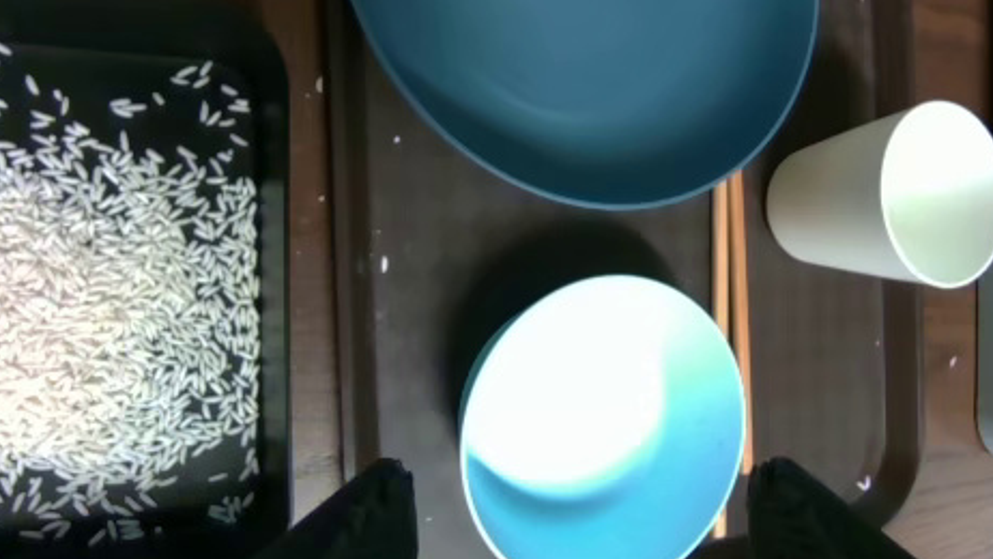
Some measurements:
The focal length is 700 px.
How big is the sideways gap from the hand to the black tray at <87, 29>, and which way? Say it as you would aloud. fifteen centimetres to the left
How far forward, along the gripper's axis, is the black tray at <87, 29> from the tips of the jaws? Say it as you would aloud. sixteen centimetres
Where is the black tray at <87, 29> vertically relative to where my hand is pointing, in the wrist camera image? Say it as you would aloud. four centimetres up
